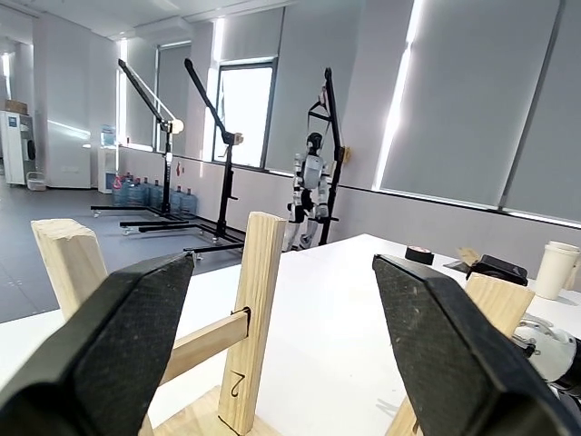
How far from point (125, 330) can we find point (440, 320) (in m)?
0.077

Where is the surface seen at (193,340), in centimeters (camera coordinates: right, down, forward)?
(-6.3, 6.7, 18.2)

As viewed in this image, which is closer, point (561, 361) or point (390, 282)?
point (390, 282)

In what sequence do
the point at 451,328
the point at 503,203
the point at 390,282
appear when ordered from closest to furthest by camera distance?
1. the point at 451,328
2. the point at 390,282
3. the point at 503,203

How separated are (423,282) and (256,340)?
190 millimetres

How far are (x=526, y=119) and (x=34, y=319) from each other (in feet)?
8.887

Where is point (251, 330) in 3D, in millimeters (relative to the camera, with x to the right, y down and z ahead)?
(-33, 77, 232)

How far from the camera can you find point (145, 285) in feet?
0.228

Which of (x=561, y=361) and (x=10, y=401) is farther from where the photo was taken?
(x=561, y=361)

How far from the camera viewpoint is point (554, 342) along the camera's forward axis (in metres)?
0.283

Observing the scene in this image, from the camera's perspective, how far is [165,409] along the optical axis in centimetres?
29.1

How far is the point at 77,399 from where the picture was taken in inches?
2.89

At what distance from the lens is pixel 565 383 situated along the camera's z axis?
0.284 m

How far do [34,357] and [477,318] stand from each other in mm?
113

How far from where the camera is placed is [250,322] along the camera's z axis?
0.758 ft

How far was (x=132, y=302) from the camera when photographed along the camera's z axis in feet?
0.226

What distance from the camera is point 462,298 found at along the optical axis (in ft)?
0.219

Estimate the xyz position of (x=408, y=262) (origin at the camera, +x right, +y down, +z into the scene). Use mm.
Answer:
(37, 8, 87)

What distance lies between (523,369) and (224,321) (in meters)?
0.185

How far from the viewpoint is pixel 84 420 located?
0.249ft

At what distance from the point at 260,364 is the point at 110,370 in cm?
18.6

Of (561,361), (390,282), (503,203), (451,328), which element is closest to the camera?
(451,328)
